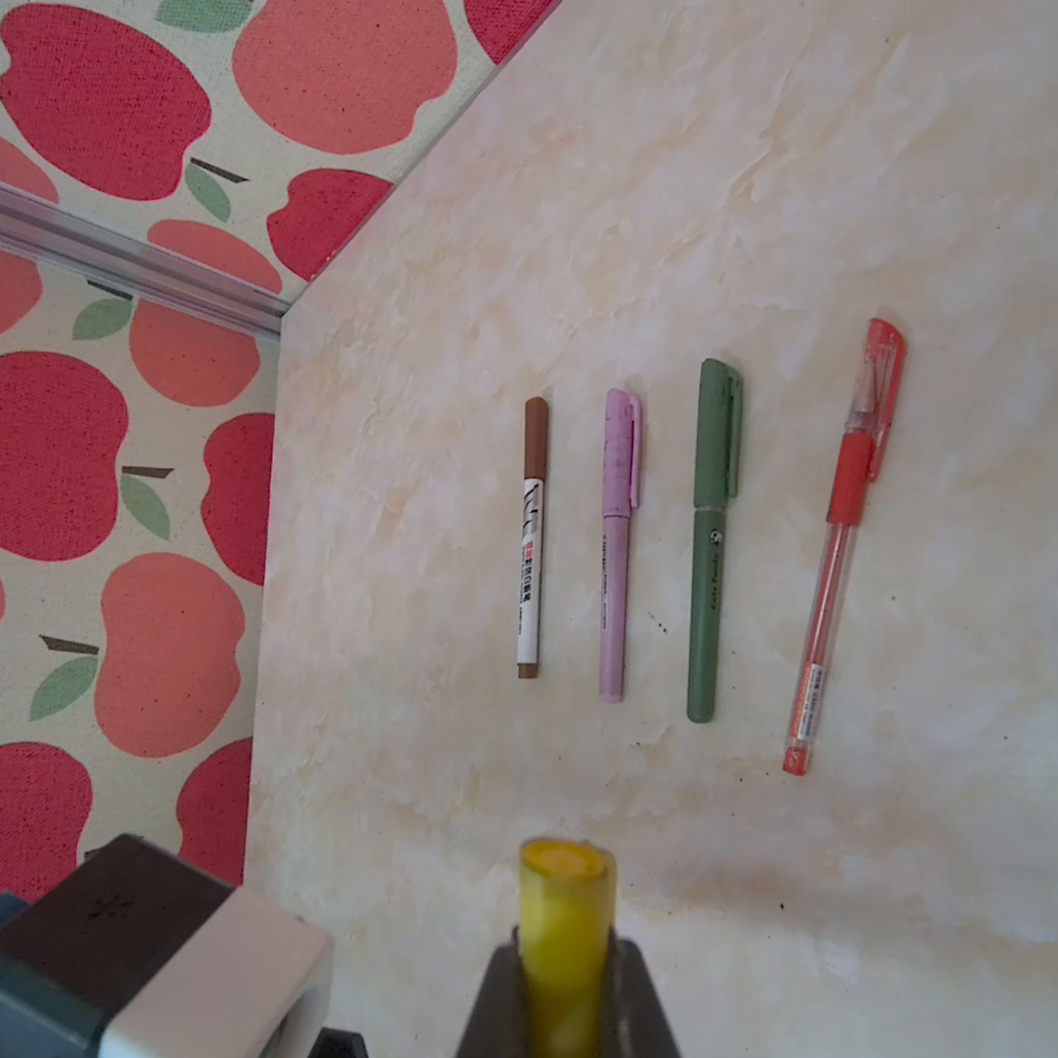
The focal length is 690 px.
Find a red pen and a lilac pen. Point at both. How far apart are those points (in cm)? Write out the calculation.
Red pen: pixel (869, 425), depth ≈ 23.6 cm
Lilac pen: pixel (623, 407), depth ≈ 32.3 cm
Offset across the image ≈ 8.1 cm
Depth offset = 32.3 - 23.6 = 8.7 cm
Total distance = √(offset across the image² + depth offset²) = √(8.1² + 8.7²) = 11.9 cm
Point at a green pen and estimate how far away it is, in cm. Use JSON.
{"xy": [718, 425], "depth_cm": 28.0}
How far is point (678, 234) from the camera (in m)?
0.323
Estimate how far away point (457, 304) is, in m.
0.467
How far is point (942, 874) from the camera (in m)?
0.211
